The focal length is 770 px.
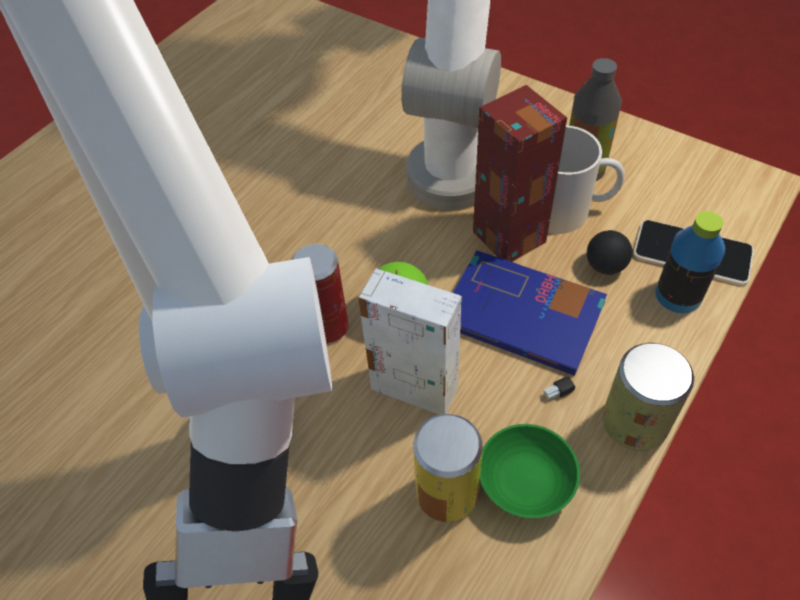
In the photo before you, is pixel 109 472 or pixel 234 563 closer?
pixel 234 563

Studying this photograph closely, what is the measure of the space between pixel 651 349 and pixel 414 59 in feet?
1.45

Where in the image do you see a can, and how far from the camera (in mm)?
(447, 466), 710 mm

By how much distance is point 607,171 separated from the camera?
110.0 centimetres

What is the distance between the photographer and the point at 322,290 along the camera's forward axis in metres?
0.85

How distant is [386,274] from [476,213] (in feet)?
0.90

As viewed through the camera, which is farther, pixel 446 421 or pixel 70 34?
pixel 446 421

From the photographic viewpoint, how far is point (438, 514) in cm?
78.6

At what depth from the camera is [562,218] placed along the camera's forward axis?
3.310 feet

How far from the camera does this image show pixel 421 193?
3.479ft

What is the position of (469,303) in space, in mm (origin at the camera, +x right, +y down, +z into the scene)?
(86, 4, 953)

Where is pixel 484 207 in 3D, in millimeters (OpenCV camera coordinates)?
(108, -118, 977)

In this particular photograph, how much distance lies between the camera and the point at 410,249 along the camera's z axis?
1.03 m

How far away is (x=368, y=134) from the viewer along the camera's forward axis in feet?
3.83

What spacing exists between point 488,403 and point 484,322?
0.344 feet

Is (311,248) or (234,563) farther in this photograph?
(311,248)

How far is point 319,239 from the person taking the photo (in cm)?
104.6

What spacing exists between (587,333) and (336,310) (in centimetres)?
30.1

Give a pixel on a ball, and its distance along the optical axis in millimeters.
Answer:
(609, 252), 947 millimeters
